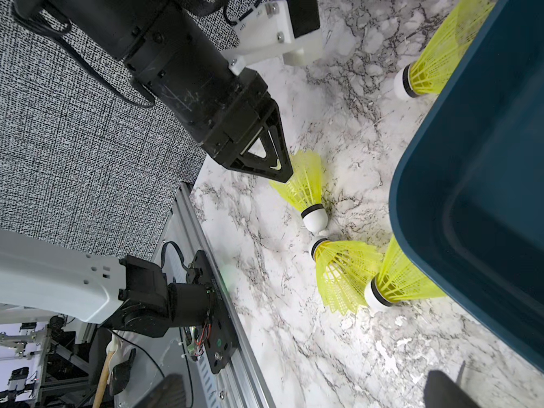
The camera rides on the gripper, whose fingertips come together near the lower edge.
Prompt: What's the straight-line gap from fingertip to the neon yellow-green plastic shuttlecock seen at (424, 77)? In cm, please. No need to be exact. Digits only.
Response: 22

